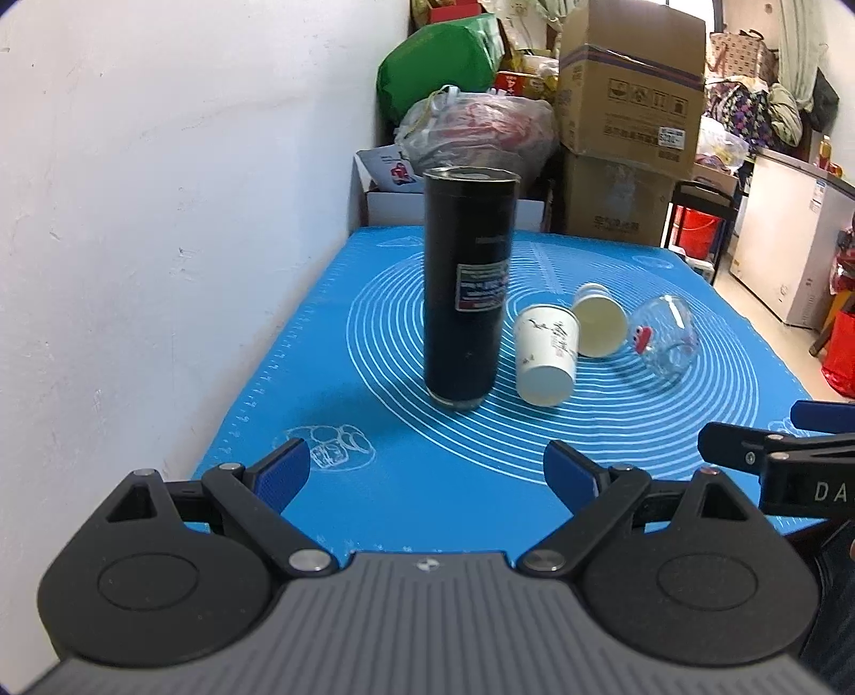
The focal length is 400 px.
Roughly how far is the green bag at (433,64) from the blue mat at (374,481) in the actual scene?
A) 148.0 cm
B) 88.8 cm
B)
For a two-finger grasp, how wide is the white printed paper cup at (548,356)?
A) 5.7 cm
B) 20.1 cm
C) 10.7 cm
A)
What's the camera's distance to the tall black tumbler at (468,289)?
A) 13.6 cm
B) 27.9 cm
B)
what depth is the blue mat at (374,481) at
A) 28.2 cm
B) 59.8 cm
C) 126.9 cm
A)
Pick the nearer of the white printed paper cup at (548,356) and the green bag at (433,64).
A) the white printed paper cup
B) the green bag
A)
